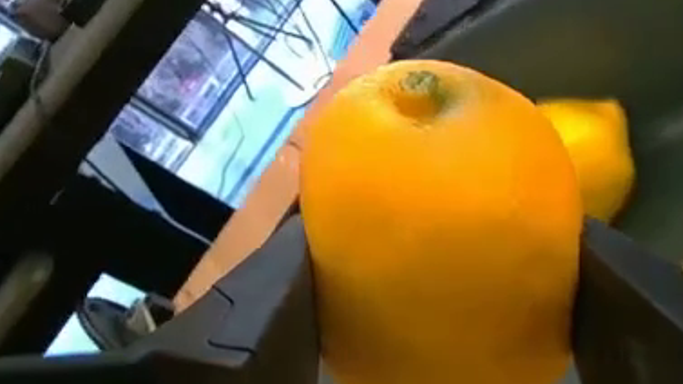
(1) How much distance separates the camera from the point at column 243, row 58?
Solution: About 3026 mm.
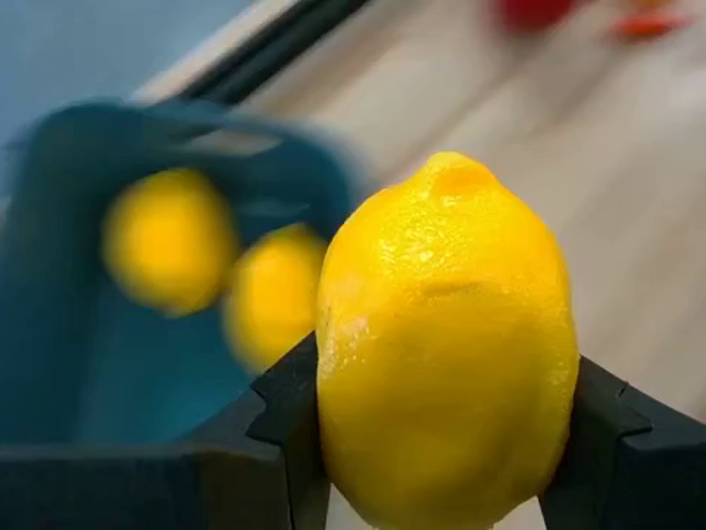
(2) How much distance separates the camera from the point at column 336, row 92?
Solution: About 292 mm.
